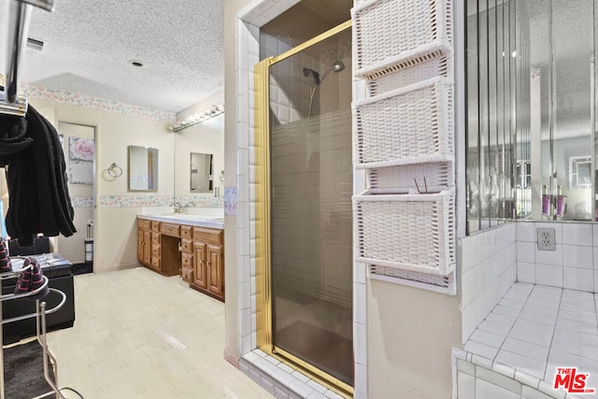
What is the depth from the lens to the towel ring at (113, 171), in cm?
456.4
